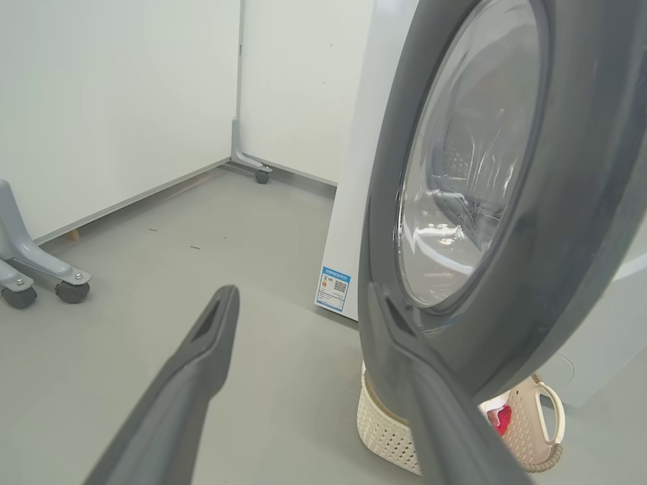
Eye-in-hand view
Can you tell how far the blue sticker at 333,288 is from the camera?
0.705 meters
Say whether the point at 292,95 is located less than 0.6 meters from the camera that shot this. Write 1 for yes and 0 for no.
0
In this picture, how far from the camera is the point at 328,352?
0.659 meters
